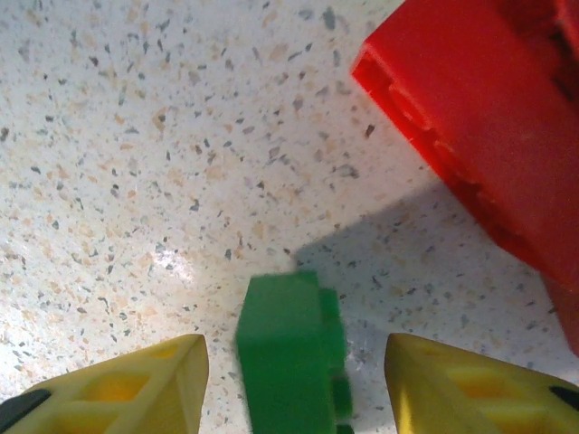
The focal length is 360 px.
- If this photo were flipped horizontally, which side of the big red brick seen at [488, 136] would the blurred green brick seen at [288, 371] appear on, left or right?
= right
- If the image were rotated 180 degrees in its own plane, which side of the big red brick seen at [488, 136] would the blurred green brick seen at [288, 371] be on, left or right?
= right
